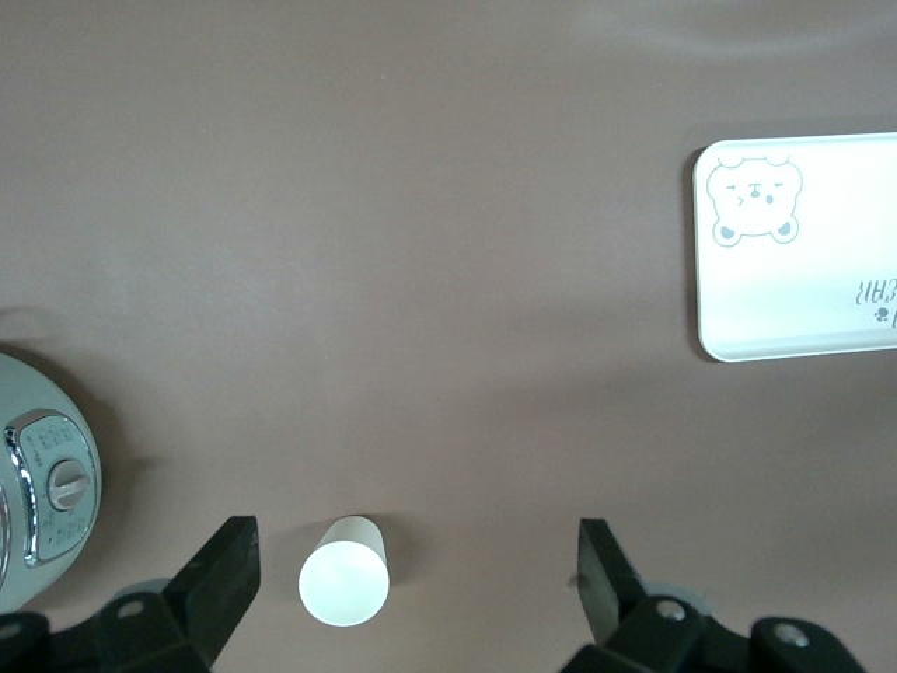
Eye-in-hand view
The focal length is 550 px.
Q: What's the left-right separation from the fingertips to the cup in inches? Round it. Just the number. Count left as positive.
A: +3
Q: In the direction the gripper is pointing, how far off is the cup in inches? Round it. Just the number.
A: 11
